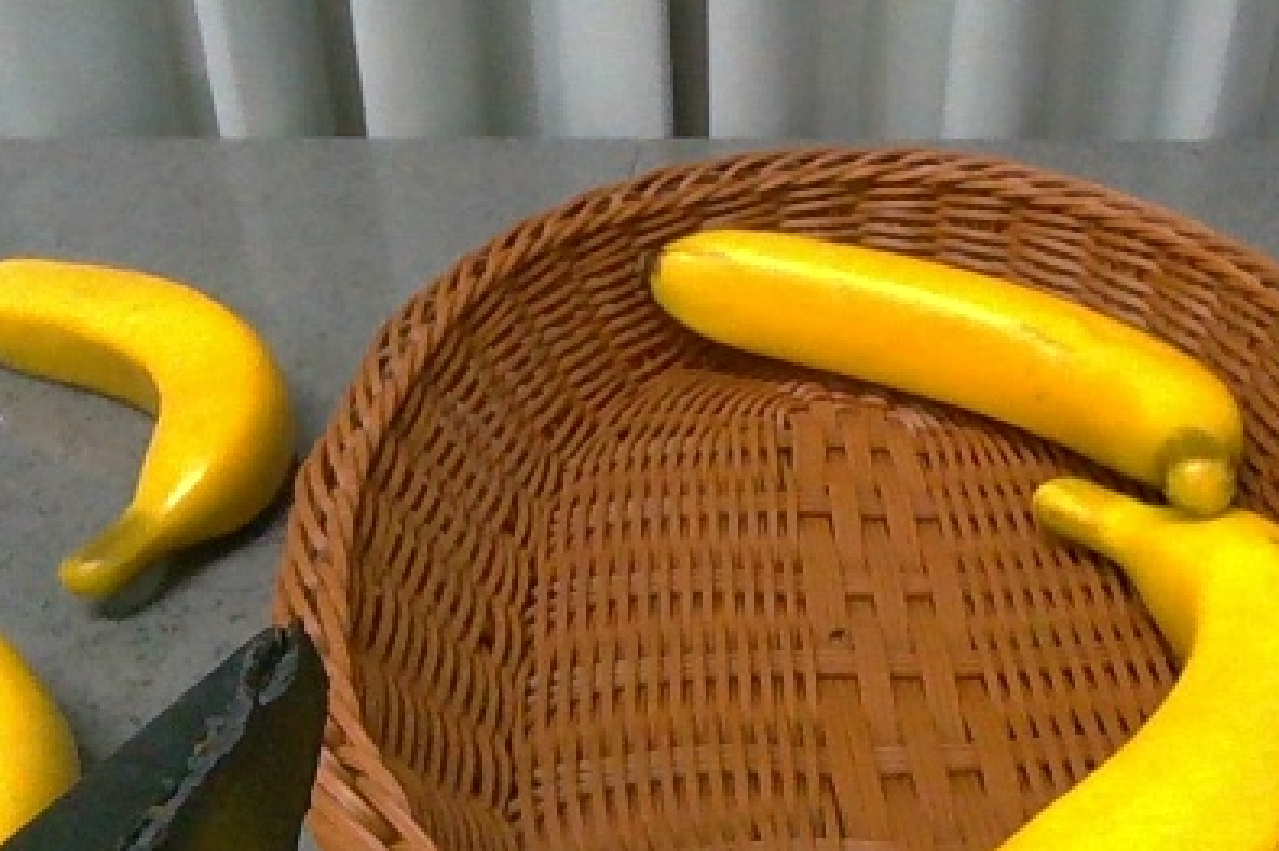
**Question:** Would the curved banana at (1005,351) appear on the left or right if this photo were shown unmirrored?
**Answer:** Right.

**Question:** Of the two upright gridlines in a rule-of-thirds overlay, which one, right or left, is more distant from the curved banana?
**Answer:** Left.

